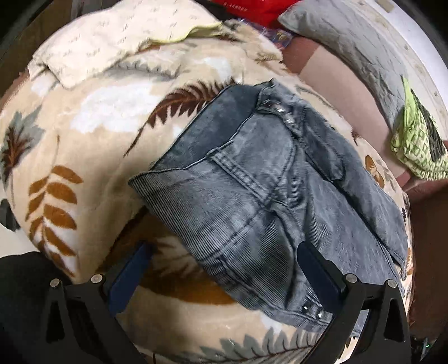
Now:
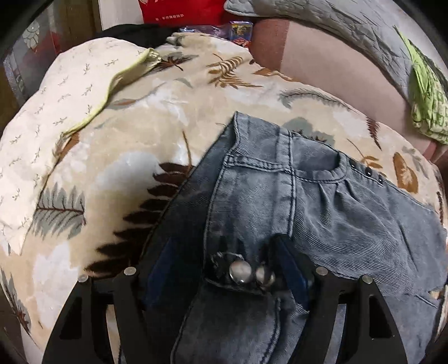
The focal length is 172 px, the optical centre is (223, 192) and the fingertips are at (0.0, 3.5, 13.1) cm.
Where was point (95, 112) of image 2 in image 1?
[174, 40]
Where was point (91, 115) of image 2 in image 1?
[171, 40]
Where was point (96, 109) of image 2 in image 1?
[176, 39]
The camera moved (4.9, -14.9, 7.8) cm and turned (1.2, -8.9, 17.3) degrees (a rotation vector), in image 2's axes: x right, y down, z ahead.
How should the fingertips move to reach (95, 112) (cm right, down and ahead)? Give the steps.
In image 1: (174, 40)
Lens distortion: large, but it has little effect on this depth
With the camera's turn undone = (174, 40) rotated by (-1.2, 8.9, -17.3) degrees = (163, 69)
Disparity in x = 163 − 95 = 68 px
Pixels from centre = 163 − 223 = -60 px
Depth = (focal length × move right − pixels from centre × move ahead) ÷ disparity = (172 × 4.9 − (-60) × 7.8) ÷ 68 = (842.8 − (-468)) ÷ 68 = 1310.8 ÷ 68 = 19.3 cm
Right of the camera ≈ -20.1 cm
Down from the camera ≈ -12.5 cm
Offset = (right, down, depth) − fingertips = (-20.1, -12.5, 19.3) − (0.0, 3.5, 13.1) = (-20.1, -16.0, 6.2) cm
Is that point where the fingertips would close? no
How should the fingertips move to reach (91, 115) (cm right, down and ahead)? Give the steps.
In image 1: (171, 40)
Lens distortion: large, but it has little effect on this depth
With the camera's turn undone = (171, 40) rotated by (-1.2, 8.9, -17.3) degrees = (160, 71)
Disparity in x = 160 − 91 = 69 px
Pixels from centre = 160 − 223 = -63 px
Depth = (focal length × move right − pixels from centre × move ahead) ÷ disparity = (172 × 4.9 − (-63) × 7.8) ÷ 69 = (842.8 − (-491.4)) ÷ 69 = 1334.2 ÷ 69 = 19.3 cm
Right of the camera ≈ -21.1 cm
Down from the camera ≈ -12.3 cm
Offset = (right, down, depth) − fingertips = (-21.1, -12.3, 19.3) − (0.0, 3.5, 13.1) = (-21.1, -15.8, 6.2) cm
Is that point where the fingertips would close? no
